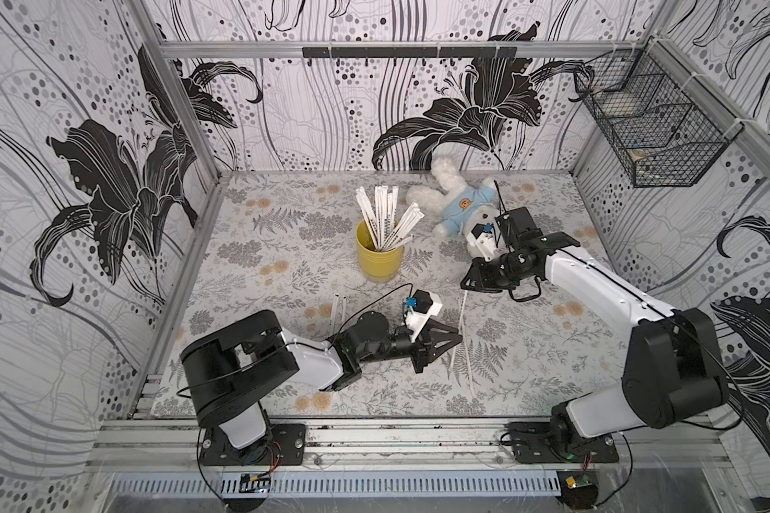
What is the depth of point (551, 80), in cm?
103.9
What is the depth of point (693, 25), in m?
0.826
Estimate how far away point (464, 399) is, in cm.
80.9
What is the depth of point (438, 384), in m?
0.829
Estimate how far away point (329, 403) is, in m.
0.809
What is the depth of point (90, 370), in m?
0.758
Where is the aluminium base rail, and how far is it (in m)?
(326, 443), 0.765 m
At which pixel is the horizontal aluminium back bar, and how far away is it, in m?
(400, 49), 0.949 m
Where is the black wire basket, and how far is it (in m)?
(660, 119), 0.905 m
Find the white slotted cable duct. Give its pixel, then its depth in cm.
(489, 485), 71.2 cm
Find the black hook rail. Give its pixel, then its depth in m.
(306, 52), 0.920 m
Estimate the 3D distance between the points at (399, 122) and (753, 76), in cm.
76.0
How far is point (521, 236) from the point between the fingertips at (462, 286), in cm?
21.6
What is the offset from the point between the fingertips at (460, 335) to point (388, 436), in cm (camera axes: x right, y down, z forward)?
-14.1, 20.6, 1.2
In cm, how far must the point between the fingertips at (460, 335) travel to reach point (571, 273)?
26.8
